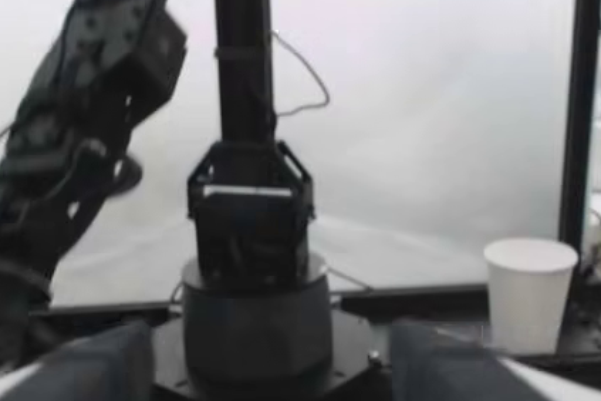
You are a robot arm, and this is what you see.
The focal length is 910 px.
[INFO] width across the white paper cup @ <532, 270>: 62 millimetres
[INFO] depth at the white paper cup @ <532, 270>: 729 millimetres
